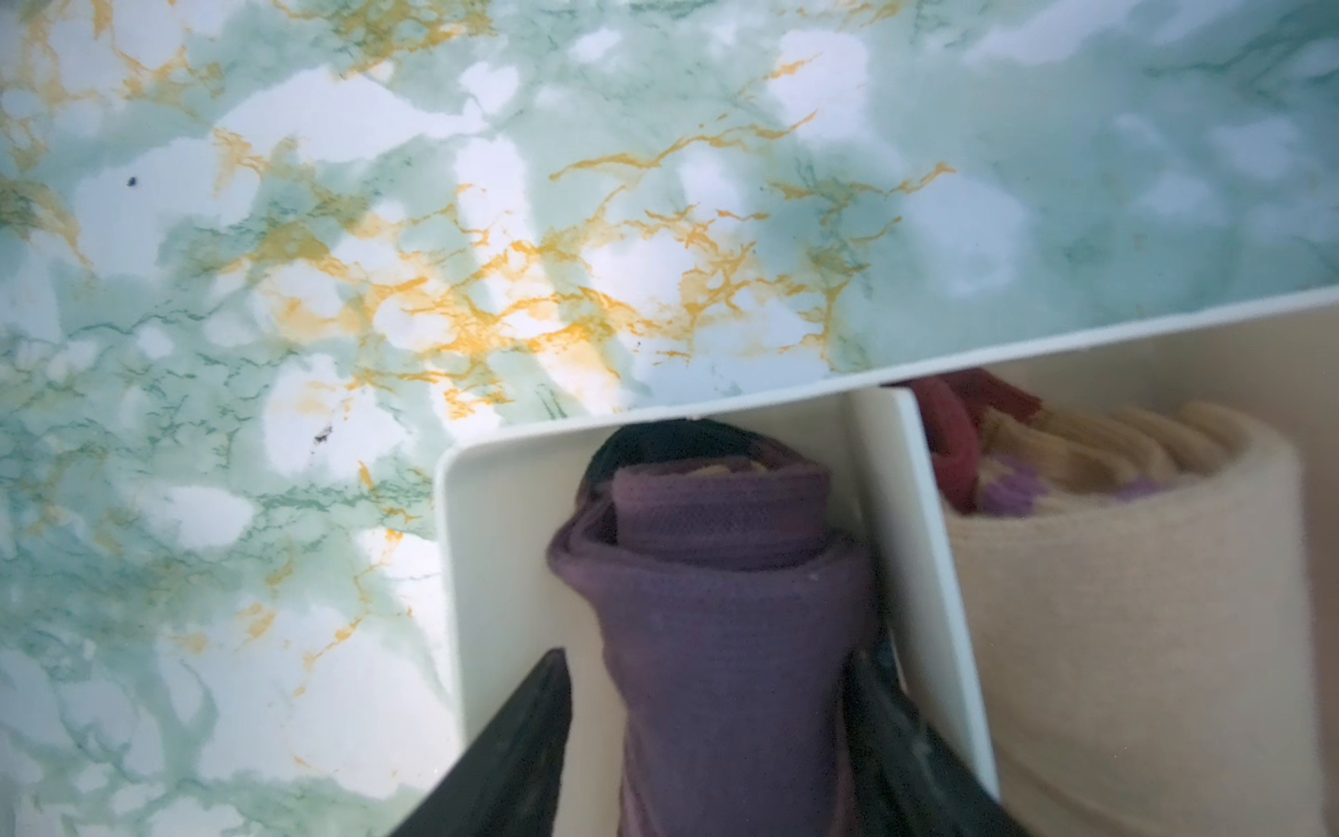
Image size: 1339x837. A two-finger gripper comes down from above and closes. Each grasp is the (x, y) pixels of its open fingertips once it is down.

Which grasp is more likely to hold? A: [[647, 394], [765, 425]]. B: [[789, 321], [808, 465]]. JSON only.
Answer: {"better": "B", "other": "slips"}

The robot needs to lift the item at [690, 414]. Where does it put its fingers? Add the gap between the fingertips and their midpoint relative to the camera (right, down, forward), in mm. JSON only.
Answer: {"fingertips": [[744, 353], [757, 449]], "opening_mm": 25, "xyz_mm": [13, -1, 131]}

